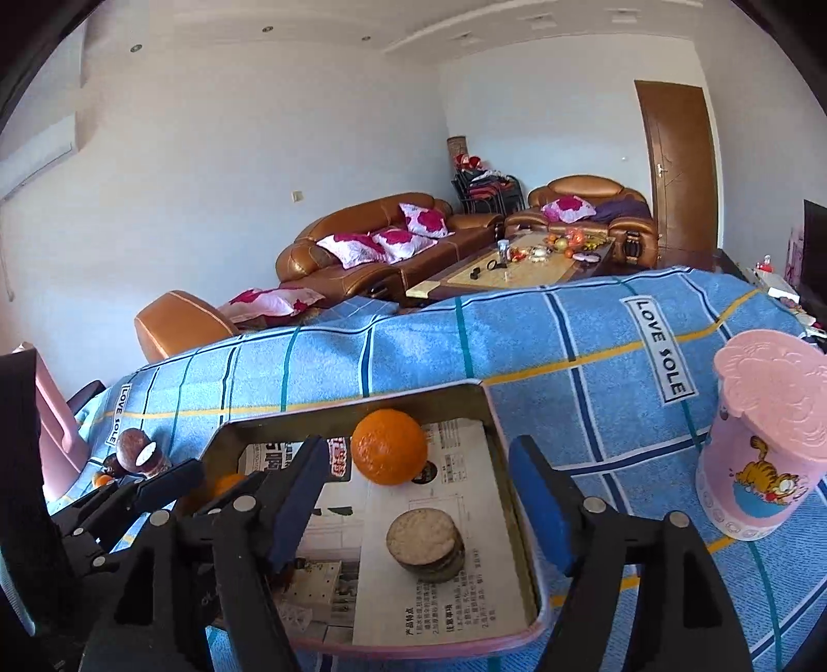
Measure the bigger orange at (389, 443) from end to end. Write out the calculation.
True size ≈ 4.6 cm
Endpoints: (389, 409), (389, 485)
Size in pixels = 485 − 409 = 76 px
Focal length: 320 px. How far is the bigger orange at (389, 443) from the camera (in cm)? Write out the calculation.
Depth = focal length × true size / size in pixels = 320 × 4.6 / 76 = 19.4 cm
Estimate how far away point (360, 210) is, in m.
2.612
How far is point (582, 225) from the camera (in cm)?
244.9
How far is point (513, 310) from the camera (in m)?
0.244
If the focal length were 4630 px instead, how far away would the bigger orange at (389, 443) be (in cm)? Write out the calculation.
Depth = focal length × true size / size in pixels = 4630 × 4.6 / 76 = 280.2 cm
